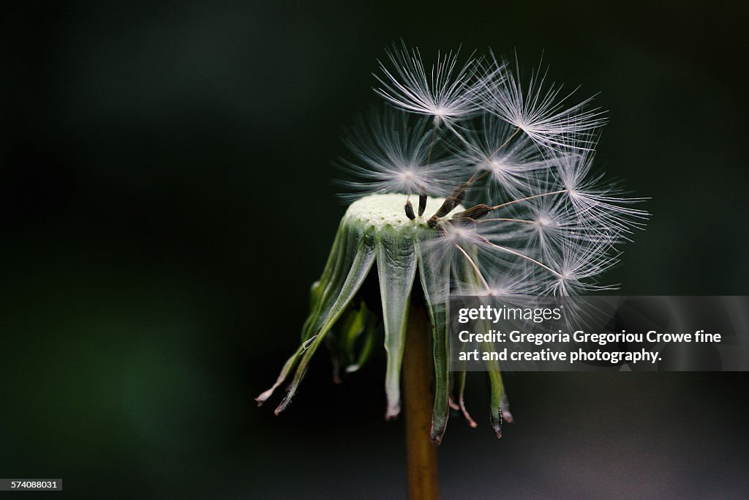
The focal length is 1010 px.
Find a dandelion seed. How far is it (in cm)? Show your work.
Location: (541, 108)
Edge pixels: (488, 80), (589, 134)
Size in the image = sqrt((589 - 488)^2 + (134 - 80)^2) = 115 px
Actual size: about 1.1 cm
Depth = focal length * actual size / size in the image = 1010 * 1.1 / 115 = 9.7 cm
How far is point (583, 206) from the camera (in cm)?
9.1
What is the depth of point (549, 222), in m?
0.095
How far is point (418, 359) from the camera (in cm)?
8.3
